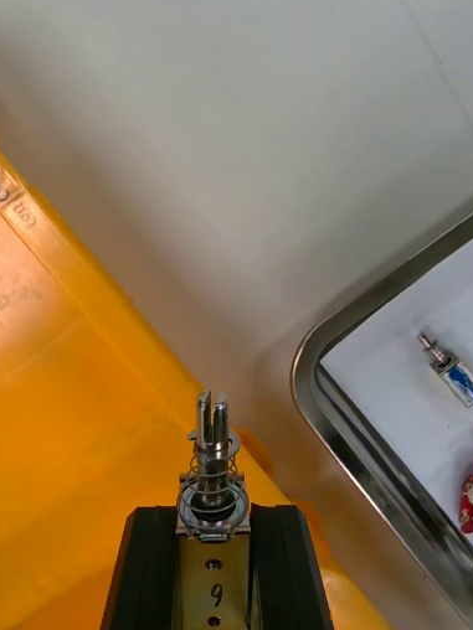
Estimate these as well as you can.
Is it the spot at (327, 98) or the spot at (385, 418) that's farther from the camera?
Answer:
The spot at (385, 418).
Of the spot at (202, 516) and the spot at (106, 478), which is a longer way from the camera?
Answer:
The spot at (106, 478).
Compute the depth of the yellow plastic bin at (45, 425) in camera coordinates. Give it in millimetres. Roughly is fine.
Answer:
283 mm.
